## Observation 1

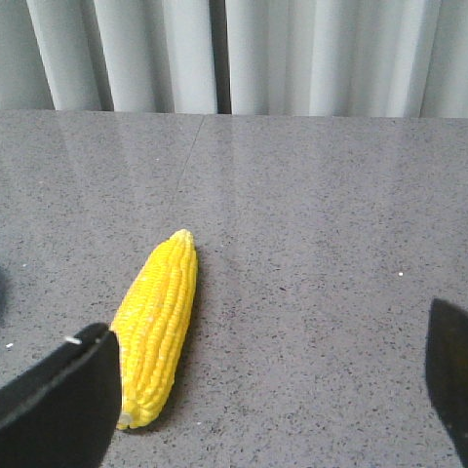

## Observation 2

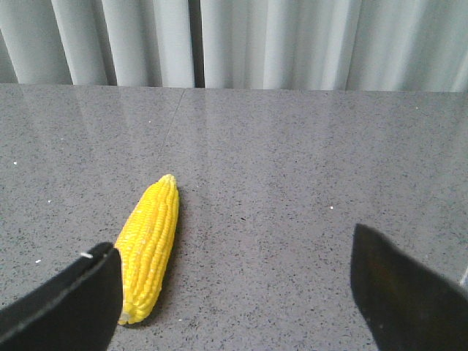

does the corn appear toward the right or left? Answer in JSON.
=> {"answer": "left"}
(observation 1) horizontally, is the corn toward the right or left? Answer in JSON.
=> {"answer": "left"}
